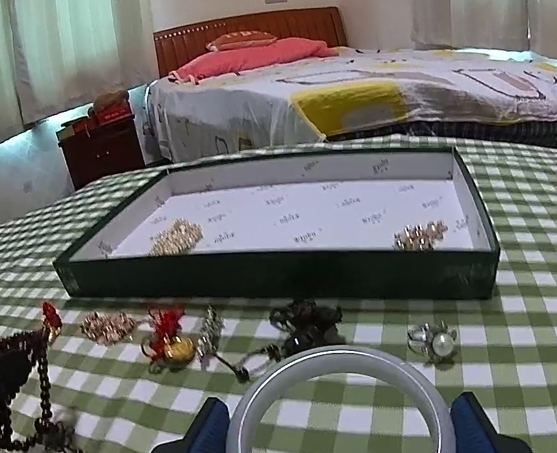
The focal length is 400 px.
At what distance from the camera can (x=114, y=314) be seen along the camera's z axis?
0.273m

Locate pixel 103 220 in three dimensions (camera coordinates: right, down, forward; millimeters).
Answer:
(-173, -13, 367)

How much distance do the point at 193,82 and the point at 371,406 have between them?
2.085 metres

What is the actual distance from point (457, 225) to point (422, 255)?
11.1cm

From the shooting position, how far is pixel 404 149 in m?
0.392

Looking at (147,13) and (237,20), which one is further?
(237,20)

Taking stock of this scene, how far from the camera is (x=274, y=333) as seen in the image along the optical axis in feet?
0.737

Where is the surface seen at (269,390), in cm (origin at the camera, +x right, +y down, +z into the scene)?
(-0.4, 5.2, 12.0)

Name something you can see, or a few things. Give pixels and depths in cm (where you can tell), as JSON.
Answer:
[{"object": "bed", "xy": [382, 98], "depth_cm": 68.5}, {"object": "red tassel charm", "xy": [52, 320]}, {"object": "dark green tray", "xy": [284, 280], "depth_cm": 24.4}, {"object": "pinkish chain", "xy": [109, 327]}, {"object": "pale white bangle", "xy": [343, 446]}, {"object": "silver brooch", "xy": [211, 336], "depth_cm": 22.5}]

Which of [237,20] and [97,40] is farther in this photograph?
[237,20]

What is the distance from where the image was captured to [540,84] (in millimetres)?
992

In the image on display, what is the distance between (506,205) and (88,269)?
361 mm

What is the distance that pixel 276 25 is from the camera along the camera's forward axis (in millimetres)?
2637

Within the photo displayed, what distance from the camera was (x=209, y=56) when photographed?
2.222m

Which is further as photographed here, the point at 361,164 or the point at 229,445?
the point at 361,164

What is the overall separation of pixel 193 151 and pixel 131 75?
1.335 m

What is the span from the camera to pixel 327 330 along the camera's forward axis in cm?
20.8

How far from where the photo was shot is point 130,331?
0.252 meters
